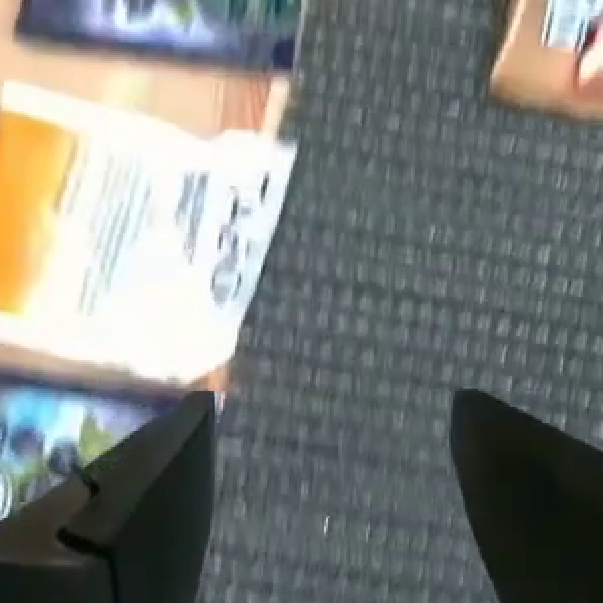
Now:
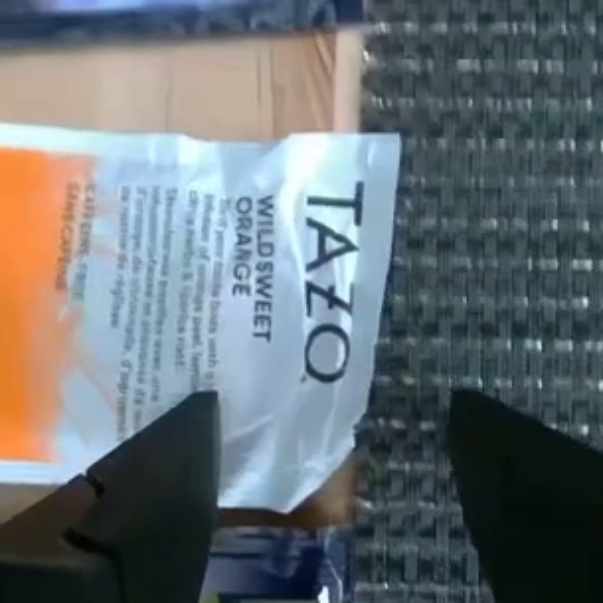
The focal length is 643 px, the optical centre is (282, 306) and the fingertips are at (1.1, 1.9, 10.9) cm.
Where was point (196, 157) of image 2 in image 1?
[163, 141]
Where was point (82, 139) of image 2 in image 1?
[88, 117]
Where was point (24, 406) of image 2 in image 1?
[15, 282]
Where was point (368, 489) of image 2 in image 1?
[239, 379]
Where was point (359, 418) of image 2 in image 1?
[238, 329]
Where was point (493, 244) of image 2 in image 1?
[349, 233]
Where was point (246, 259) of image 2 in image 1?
[183, 212]
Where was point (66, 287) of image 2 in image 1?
[60, 209]
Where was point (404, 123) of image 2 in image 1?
[304, 145]
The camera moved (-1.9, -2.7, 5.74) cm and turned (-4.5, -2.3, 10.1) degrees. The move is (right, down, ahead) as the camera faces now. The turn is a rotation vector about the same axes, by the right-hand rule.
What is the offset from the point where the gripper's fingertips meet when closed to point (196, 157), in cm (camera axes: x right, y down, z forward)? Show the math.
Match in image 1: (163, 141)
Lens distortion: small
With the camera's turn undone = (163, 141) rotated by (4.5, 2.3, -10.1) degrees = (155, 109)
Shift in y = 109 - 157 = -48 px
Pixels from centre = 109 - 306 = -197 px
Depth = (focal length * move down - pixels from centre * move ahead) / shift = (643 * (-2.7) - (-197) * 5.74) / (-48) = (-1736.1 - (-1130.78)) / (-48) = -605.32 / (-48) = 12.6 cm
Right of the camera = (x - centre x) * depth / focal length = (196 - 282) * 12.6 / 643 = -1.7 cm
Down from the camera = (y - centre y) * depth / focal length = (157 - 306) * 12.6 / 643 = -2.9 cm
Offset = (right, down, depth) - fingertips = (-1.7, -2.9, 12.6) - (1.1, 1.9, 10.9) = (-2.8, -4.8, 1.7) cm
Would closing now pinch that exact spot? no
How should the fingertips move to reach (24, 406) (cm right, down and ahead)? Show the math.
Match in image 1: (15, 282)
Lens distortion: small
With the camera's turn undone = (15, 282) rotated by (4.5, 2.3, -10.1) degrees = (39, 277)
Shift in y = 277 - 406 = -129 px
Pixels from centre = 277 - 306 = -29 px
Depth = (focal length * move down - pixels from centre * move ahead) / shift = (643 * (-2.7) - (-29) * 5.74) / (-129) = (-1736.1 - (-166.46)) / (-129) = -1569.64 / (-129) = 12.2 cm
Right of the camera = (x - centre x) * depth / focal length = (24 - 282) * 12.2 / 643 = -4.9 cm
Down from the camera = (y - centre y) * depth / focal length = (406 - 306) * 12.2 / 643 = 1.9 cm
Offset = (right, down, depth) - fingertips = (-4.9, 1.9, 12.2) - (1.1, 1.9, 10.9) = (-6.0, 0.0, 1.3) cm
Would closing now pinch that exact spot? no
